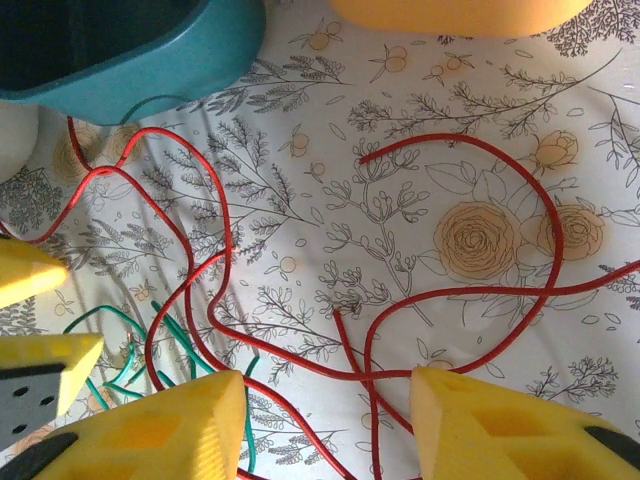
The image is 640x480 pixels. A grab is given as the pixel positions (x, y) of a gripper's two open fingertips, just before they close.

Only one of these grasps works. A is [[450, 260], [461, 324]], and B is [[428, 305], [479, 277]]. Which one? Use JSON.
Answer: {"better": "A", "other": "slips"}

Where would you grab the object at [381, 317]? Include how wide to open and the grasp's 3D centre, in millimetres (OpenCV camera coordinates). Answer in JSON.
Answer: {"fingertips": [[446, 263], [460, 319]], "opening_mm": 27, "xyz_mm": [62, 25, 186]}

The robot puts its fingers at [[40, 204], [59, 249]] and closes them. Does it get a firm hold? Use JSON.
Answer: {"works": false, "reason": "off_balance"}

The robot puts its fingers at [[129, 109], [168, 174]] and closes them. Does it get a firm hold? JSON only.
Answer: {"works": true}

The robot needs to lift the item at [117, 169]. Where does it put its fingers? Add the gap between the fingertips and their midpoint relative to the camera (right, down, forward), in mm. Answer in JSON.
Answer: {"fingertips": [[123, 131], [147, 174]], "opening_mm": 37, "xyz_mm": [-120, -56, 247]}

